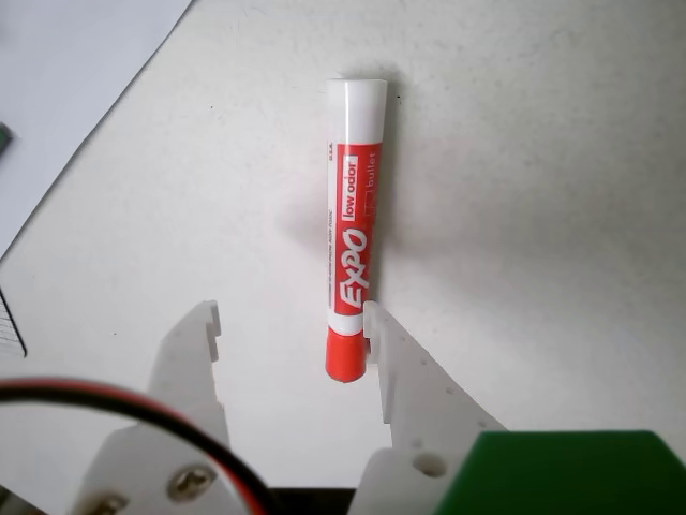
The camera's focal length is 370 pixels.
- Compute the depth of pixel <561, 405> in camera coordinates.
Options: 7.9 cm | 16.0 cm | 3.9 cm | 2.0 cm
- 16.0 cm
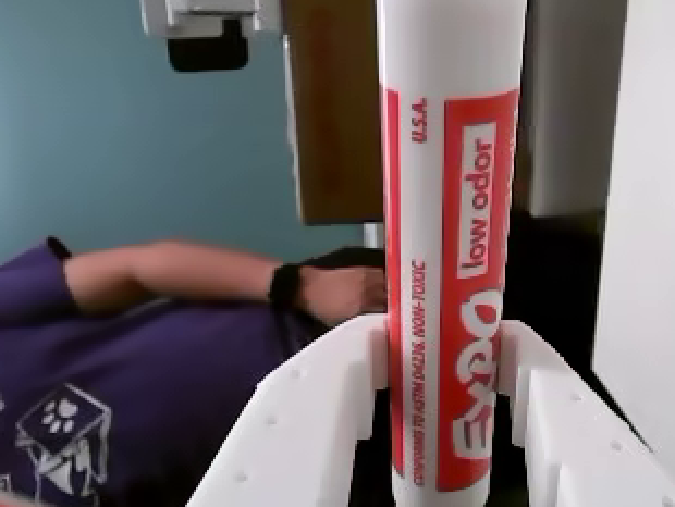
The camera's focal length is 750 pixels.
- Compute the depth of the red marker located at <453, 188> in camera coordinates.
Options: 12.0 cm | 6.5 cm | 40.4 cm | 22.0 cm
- 12.0 cm
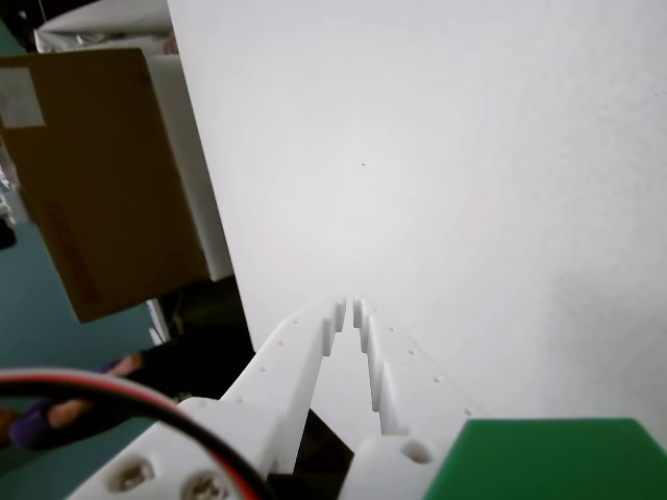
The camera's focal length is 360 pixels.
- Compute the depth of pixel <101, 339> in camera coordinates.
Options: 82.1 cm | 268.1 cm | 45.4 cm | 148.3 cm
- 268.1 cm
